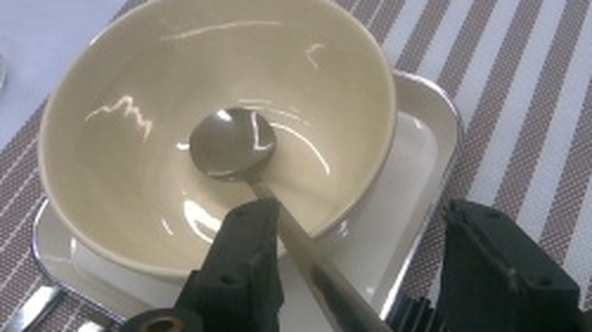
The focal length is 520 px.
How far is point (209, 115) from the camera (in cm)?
22.5
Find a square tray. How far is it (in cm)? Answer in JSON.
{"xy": [413, 188], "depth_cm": 22.6}
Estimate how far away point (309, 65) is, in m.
0.213
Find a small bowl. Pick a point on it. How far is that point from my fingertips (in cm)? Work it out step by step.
Where the fingertips would meet: at (354, 244), depth ≈ 11.2 cm
Small bowl: at (150, 84), depth ≈ 21.0 cm
Forward = object depth - fingertip depth = 21.0 - 11.2 = 9.8 cm
Right of the fingertips ≈ -7.6 cm
Down from the fingertips ≈ -5.8 cm
Straight-line distance = sqrt(forward^2 + right^2 + down^2) = sqrt(9.8^2 + (-7.6)^2 + (-5.8)^2) = 13.7 cm
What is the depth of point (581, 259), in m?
0.209
